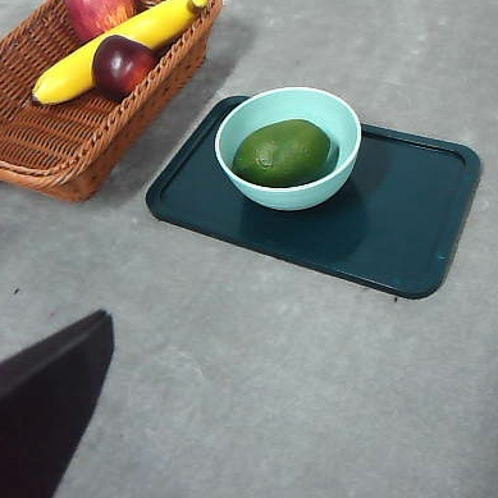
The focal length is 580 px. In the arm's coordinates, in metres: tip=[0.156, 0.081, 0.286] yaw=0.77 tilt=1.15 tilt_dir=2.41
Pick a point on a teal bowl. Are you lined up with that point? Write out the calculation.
Teal bowl: pixel (250, 182)
Going straight down, the gripper lands: below the image
Error right in the image ≈ -0.092 m
Error up in the image ≈ 0.266 m
Image right, in the arm's axes = (cos(yaw), sin(yaw)) = (cos(0.77), sin(0.77)) = (0.718, 0.696)
Image up, in the arm's axes = (-sin(yaw), cos(yaw)) = (-0.696, 0.718)
Move = error right × image right + error up × image up = -0.092 × (0.718, 0.696) + 0.266 × (-0.696, 0.718) = (-0.251, 0.127) m
Target = tip + move = (0.156, 0.081) + (-0.251, 0.127) = (-0.095, 0.208) m
Distance to move = √((-0.251)² + 0.127²) = 0.281 m
Lined up (within 0.02 m)? 0.281 ≥ 0.02, so no
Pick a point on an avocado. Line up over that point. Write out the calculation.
Avocado: pixel (281, 151)
Going straight down, the gripper lands: below the image
Error right in the image ≈ -0.065 m
Error up in the image ≈ 0.283 m
Image right, in the arm's axes = (cos(yaw), sin(yaw)) = (cos(0.77), sin(0.77)) = (0.718, 0.696)
Image up, in the arm's axes = (-sin(yaw), cos(yaw)) = (-0.696, 0.718)
Move = error right × image right + error up × image up = -0.065 × (0.718, 0.696) + 0.283 × (-0.696, 0.718) = (-0.244, 0.158) m
Target = tip + move = (0.156, 0.081) + (-0.244, 0.158) = (-0.088, 0.239) m
Distance to move = √((-0.244)² + 0.158²) = 0.291 m
Lined up before the move (within 0.02 m)? 0.291 ≥ 0.02, so no
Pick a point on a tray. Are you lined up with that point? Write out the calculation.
Tray: pixel (412, 227)
Going straight down, the gripper lands: below the image
Error right in the image ≈ 0.036 m
Error up in the image ≈ 0.244 m
Image right, in the arm's axes = (cos(yaw), sin(yaw)) = (cos(0.77), sin(0.77)) = (0.718, 0.696)
Image up, in the arm's axes = (-sin(yaw), cos(yaw)) = (-0.696, 0.718)
Move = error right × image right + error up × image up = 0.036 × (0.718, 0.696) + 0.244 × (-0.696, 0.718) = (-0.144, 0.200) m
Target = tip + move = (0.156, 0.081) + (-0.144, 0.200) = (0.012, 0.281) m
Distance to move = √((-0.144)² + 0.200²) = 0.246 m
Lined up (within 0.02 m)? 0.246 ≥ 0.02, so no
